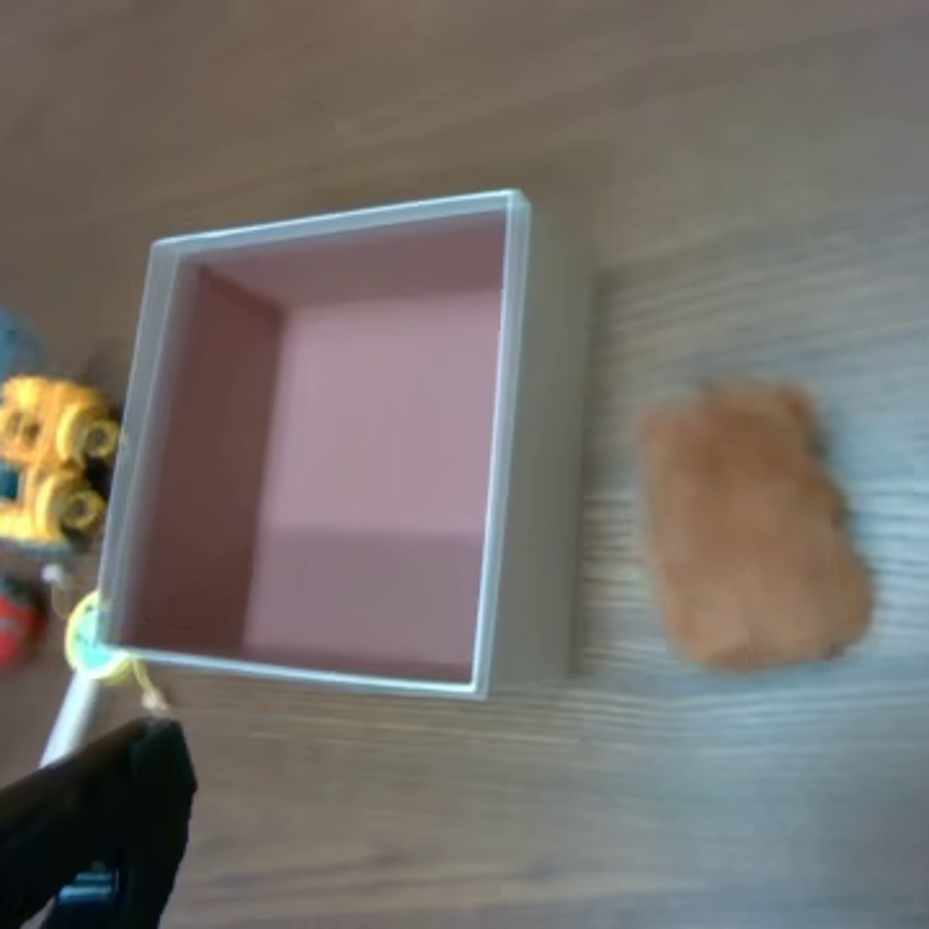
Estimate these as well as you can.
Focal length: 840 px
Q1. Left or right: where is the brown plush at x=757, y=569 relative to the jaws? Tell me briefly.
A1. That's right.

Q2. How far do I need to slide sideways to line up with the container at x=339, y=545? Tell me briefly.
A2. It's 0.124 m left.

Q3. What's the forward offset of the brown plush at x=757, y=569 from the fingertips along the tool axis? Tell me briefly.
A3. Approximately 0.169 m.

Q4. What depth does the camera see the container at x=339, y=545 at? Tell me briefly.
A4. It's 0.430 m away.

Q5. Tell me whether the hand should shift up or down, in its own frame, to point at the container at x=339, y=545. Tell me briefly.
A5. It's down.

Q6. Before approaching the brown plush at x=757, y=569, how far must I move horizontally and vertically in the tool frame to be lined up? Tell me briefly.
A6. Shift 0.060 m right and 0.078 m down.

